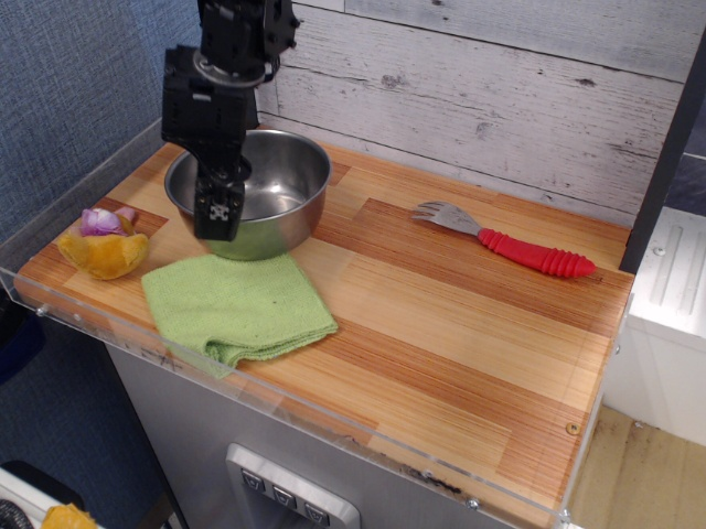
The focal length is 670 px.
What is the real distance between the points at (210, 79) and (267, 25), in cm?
4.5
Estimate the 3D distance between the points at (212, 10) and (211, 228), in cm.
13.3
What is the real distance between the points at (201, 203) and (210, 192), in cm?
1.0
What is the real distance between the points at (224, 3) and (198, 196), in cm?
10.7
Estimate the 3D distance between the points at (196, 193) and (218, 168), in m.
0.021
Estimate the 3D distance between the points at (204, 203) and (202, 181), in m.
0.013
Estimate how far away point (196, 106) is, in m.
0.377
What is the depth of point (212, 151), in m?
0.390
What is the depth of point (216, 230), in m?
0.425
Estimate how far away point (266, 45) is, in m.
0.354
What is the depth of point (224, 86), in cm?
36.4
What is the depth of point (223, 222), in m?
0.420
